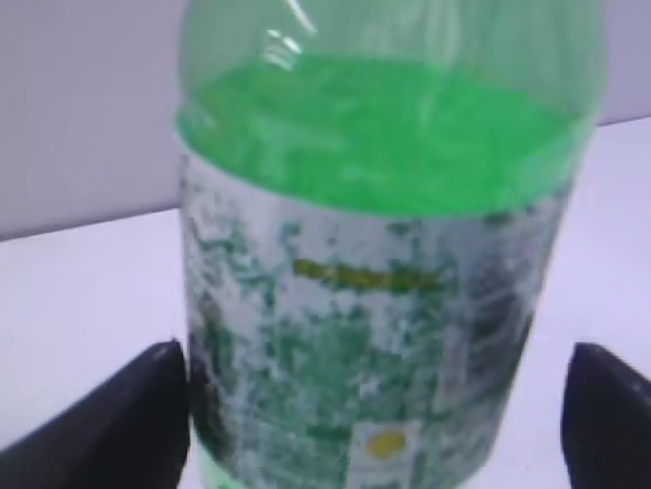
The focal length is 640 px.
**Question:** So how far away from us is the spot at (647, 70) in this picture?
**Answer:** The camera is 52.6 cm from the spot at (647, 70).

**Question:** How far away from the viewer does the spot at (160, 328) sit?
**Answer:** Depth: 26.8 cm.

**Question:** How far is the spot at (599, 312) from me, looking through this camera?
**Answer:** Around 32.4 cm.

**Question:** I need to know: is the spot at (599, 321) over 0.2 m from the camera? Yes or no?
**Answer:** yes

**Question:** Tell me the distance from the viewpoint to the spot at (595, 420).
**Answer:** Looks like 10.4 cm.

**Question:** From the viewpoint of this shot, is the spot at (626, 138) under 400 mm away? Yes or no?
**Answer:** no

